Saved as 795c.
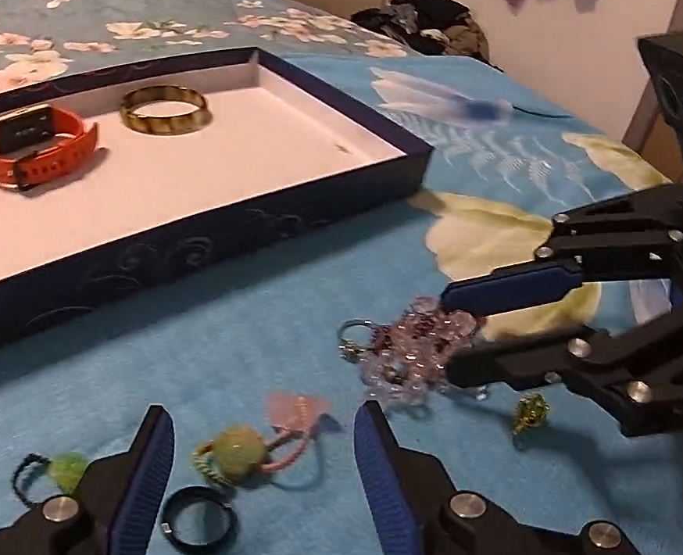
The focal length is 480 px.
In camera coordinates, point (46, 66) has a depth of 45.8 cm.
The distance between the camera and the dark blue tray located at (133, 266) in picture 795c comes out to 17.1 cm.
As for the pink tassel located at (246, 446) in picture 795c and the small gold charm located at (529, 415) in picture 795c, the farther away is the small gold charm.
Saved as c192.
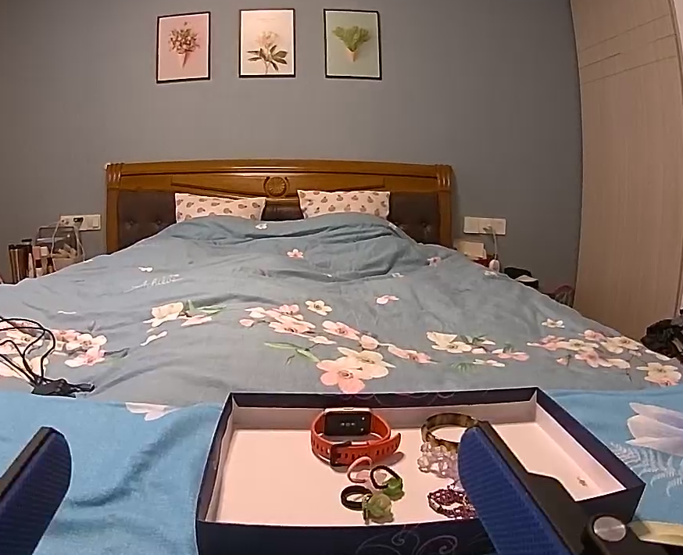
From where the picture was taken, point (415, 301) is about 130.3 cm away.
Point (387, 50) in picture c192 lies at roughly 236.0 cm from the camera.
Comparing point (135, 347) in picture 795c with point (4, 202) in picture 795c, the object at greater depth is point (4, 202) in picture 795c.
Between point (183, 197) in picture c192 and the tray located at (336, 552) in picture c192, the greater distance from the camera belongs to point (183, 197) in picture c192.
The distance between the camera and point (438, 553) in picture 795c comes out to 7.0 cm.
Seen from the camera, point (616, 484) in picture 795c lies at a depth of 16.6 cm.
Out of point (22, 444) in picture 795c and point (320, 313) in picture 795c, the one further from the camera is point (320, 313) in picture 795c.
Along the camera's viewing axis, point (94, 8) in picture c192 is 215.7 cm out.
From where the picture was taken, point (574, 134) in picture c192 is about 252.1 cm away.
